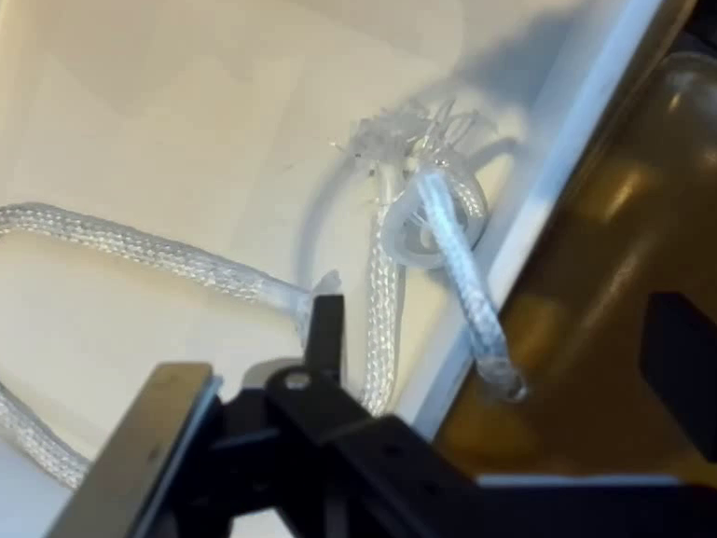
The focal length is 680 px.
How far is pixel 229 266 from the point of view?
33.6 cm

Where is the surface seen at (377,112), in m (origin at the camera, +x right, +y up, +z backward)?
(0.009, 0.071, -0.310)

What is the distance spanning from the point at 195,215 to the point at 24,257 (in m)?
0.097

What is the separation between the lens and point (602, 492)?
3.66 inches

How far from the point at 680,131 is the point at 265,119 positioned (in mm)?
185

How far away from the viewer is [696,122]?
0.289 metres

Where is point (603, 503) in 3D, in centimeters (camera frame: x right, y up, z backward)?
(3.3, -3.1, -9.1)

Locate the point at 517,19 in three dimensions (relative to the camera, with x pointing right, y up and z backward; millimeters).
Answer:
(68, 107, -290)

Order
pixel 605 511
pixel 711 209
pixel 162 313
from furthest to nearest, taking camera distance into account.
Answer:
1. pixel 162 313
2. pixel 711 209
3. pixel 605 511

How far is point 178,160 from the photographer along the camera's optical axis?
333 millimetres

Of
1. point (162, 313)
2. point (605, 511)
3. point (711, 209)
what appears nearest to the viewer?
point (605, 511)

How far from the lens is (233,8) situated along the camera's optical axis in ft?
1.028

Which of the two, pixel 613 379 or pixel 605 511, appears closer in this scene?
pixel 605 511

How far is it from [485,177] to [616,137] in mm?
59

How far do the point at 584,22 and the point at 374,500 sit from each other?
25.1 centimetres

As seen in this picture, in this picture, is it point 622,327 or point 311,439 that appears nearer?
point 311,439

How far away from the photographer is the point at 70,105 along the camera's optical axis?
0.337 meters

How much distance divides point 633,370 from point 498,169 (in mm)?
115

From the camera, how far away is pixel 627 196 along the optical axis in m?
0.300

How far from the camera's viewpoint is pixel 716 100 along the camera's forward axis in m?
0.286

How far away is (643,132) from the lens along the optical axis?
293 millimetres

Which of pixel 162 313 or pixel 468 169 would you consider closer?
pixel 468 169

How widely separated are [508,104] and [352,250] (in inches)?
3.84
